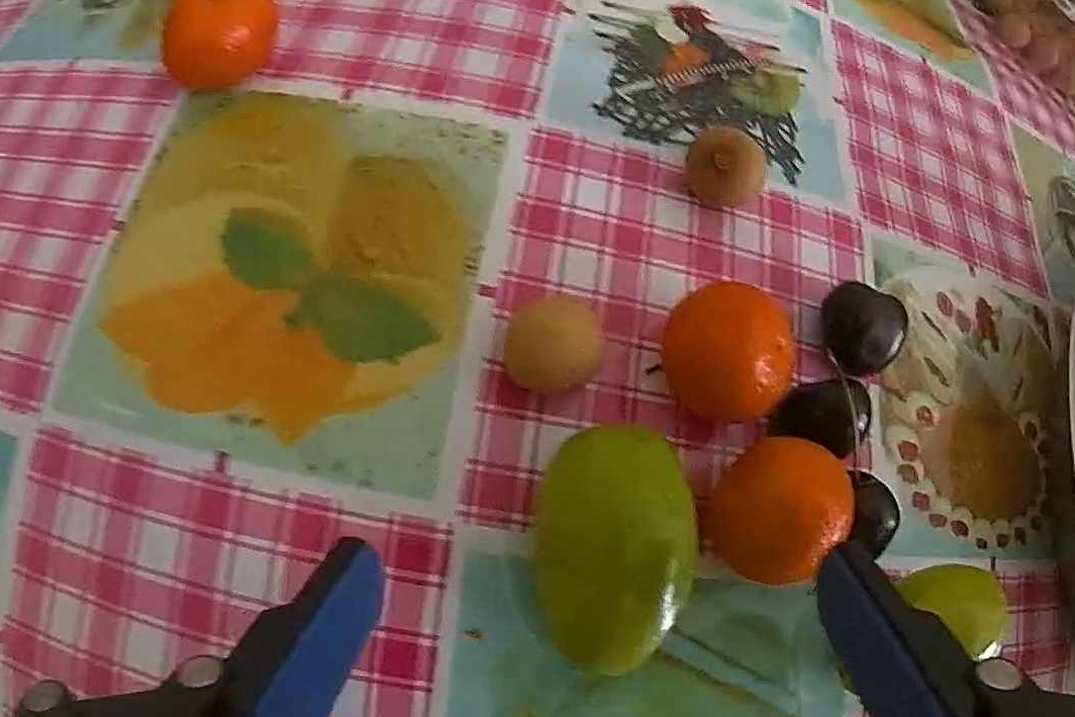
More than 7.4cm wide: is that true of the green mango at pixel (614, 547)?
No.
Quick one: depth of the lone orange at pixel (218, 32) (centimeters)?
13.6cm.
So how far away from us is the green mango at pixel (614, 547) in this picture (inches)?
4.7in.
